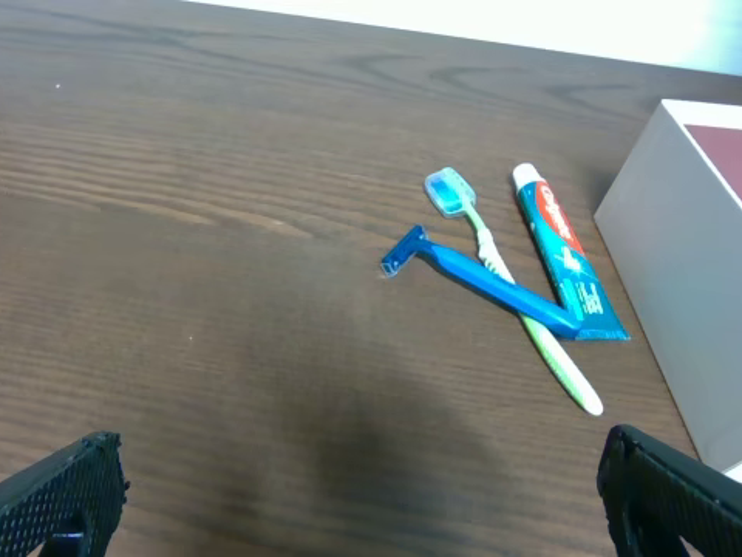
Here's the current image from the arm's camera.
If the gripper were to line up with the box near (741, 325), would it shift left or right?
right
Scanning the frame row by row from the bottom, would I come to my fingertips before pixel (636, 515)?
no
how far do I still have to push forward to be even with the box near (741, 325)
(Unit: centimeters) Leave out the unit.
11.9
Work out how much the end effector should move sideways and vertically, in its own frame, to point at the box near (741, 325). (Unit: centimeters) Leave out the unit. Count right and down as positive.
(17.3, 4.3)
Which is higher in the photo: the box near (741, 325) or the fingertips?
the box near (741, 325)
